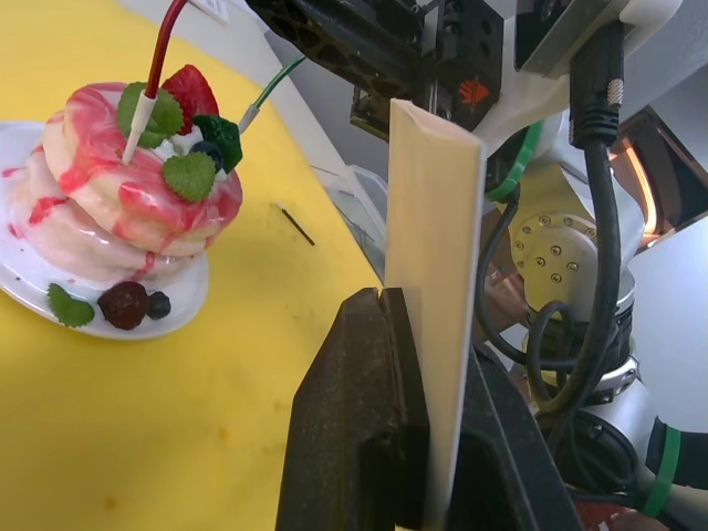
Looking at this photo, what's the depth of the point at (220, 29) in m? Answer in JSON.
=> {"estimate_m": 0.633}
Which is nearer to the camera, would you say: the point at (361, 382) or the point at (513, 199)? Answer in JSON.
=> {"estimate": "point at (361, 382)"}
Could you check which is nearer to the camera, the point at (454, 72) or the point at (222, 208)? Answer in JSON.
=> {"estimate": "point at (454, 72)"}
